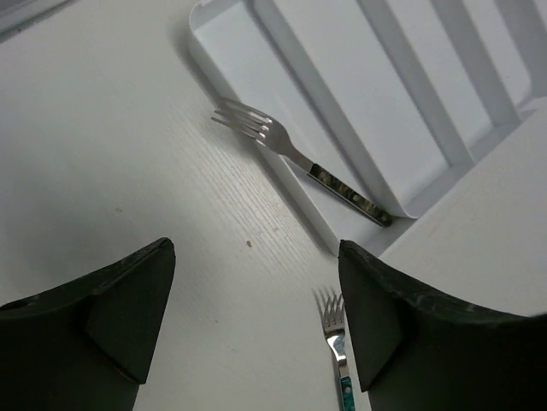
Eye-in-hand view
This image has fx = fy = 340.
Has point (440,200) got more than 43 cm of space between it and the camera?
no
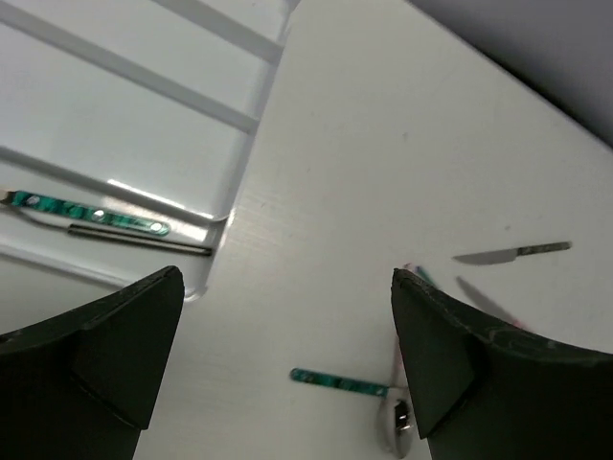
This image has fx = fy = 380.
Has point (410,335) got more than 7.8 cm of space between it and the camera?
yes
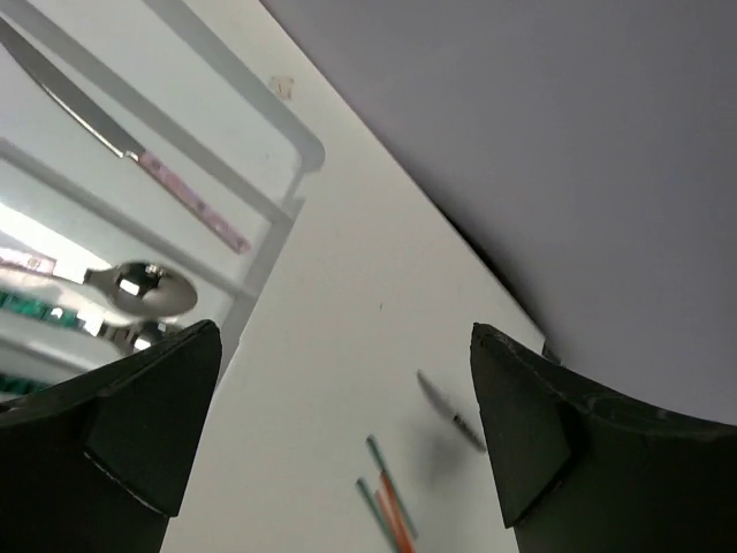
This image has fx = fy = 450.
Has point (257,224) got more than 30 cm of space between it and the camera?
yes
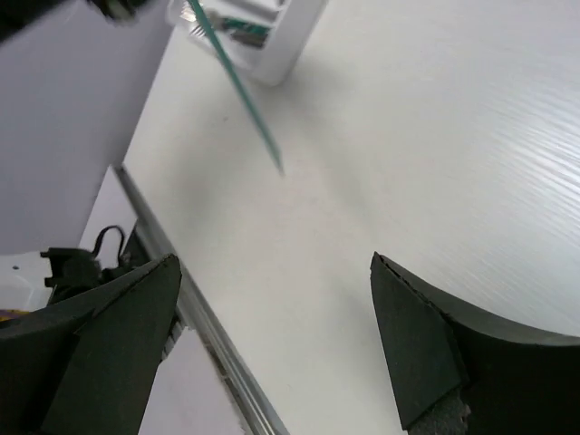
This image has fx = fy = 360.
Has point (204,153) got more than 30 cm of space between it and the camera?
yes
